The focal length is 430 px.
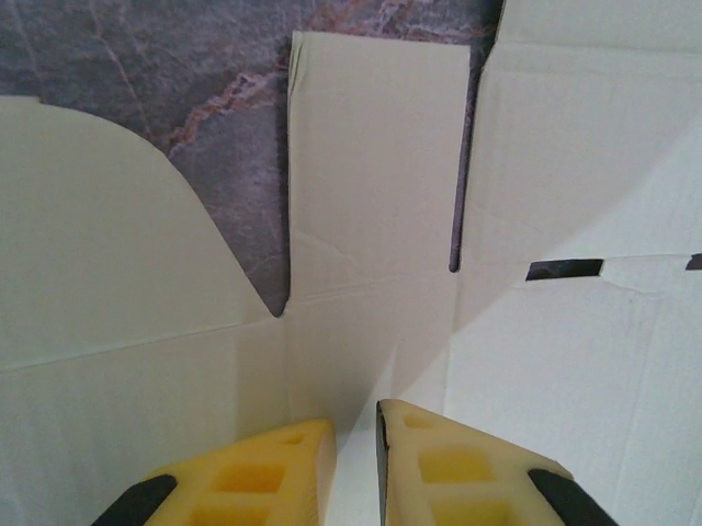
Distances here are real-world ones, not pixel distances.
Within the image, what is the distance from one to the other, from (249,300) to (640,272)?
100 millimetres

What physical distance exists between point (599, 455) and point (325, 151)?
128 mm

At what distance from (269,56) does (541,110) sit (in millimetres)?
59

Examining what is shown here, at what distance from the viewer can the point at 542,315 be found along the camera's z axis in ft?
0.35

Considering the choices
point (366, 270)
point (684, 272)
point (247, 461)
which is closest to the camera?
point (247, 461)

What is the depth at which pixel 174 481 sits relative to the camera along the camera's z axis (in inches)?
2.41

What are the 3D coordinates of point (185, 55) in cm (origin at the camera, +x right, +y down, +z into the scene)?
(-2.4, -3.1, 6.4)

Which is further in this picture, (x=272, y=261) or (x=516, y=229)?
(x=516, y=229)

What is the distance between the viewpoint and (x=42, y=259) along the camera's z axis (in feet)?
0.21

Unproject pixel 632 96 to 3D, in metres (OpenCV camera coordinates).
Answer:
(0.066, -0.039, 0.099)

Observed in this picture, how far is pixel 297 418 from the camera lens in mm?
91

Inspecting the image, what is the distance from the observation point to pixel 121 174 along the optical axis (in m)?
0.07

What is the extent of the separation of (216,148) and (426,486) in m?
0.06

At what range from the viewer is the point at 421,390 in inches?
4.03

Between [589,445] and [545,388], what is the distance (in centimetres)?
3.4

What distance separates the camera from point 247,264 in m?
0.08

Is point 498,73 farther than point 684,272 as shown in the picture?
No

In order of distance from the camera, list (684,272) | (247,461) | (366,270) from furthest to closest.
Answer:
(684,272), (366,270), (247,461)

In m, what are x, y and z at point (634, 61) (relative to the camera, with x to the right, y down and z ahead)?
(0.065, -0.046, 0.096)

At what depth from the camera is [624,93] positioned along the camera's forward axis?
98 millimetres

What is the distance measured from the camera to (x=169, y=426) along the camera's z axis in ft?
0.26

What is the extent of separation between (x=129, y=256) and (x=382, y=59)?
0.05m
